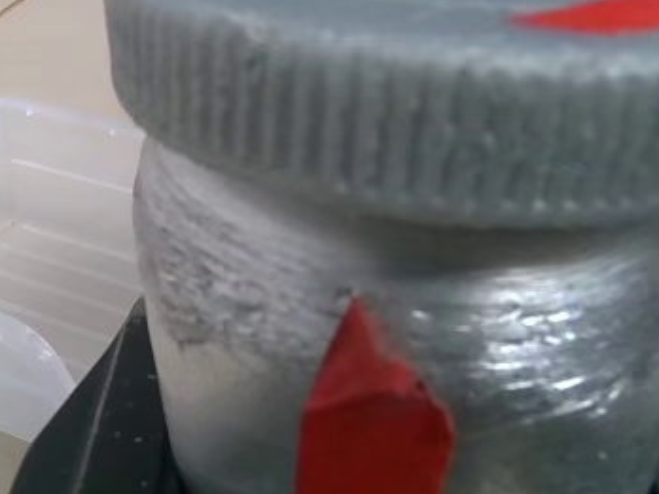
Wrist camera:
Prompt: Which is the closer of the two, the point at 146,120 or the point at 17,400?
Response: The point at 146,120.

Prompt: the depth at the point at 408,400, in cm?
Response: 5.3 centimeters.

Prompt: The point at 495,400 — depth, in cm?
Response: 5.4 centimeters.

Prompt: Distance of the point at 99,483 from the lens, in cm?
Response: 5.9 centimeters.

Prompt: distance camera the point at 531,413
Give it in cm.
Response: 5.4 centimeters.

